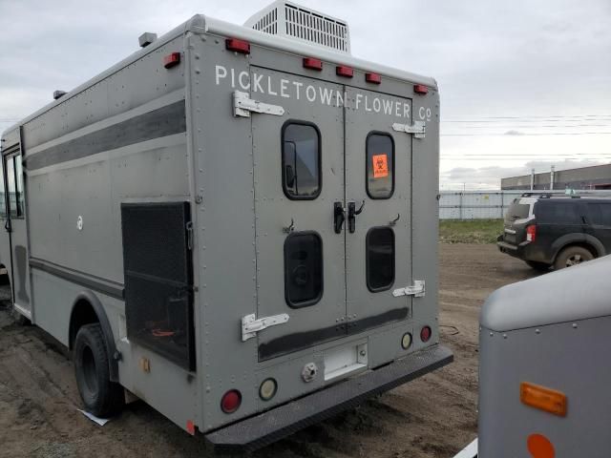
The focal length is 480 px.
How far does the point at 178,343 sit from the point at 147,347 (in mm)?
480

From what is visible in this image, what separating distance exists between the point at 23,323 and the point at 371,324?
599cm

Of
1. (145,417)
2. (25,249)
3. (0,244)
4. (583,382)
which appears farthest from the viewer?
(0,244)

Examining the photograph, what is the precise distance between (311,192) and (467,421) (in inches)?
96.6

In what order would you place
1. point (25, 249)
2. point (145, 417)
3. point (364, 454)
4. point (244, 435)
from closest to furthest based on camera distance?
point (244, 435)
point (364, 454)
point (145, 417)
point (25, 249)

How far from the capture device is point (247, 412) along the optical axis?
318 centimetres

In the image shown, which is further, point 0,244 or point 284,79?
point 0,244

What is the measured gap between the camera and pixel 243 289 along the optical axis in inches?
124

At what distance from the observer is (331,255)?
369 centimetres

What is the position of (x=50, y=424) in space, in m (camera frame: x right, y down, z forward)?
(-2.27, 1.73, 4.30)

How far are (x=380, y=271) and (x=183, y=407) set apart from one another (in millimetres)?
1895

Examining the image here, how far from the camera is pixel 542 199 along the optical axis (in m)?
10.8

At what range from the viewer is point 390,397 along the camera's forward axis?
471 cm

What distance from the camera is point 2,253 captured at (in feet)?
23.7

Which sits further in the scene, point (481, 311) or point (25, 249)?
point (25, 249)

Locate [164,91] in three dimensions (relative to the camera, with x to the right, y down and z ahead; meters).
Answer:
(-0.91, -0.89, 3.13)

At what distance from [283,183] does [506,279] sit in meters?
9.40

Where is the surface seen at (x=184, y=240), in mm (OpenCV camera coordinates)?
(-740, 73, 2967)

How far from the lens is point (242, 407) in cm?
314

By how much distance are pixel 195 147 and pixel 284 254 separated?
0.99m

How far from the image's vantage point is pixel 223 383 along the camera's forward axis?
3049mm

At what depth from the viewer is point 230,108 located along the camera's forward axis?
3.02 meters

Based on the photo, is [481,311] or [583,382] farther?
[481,311]
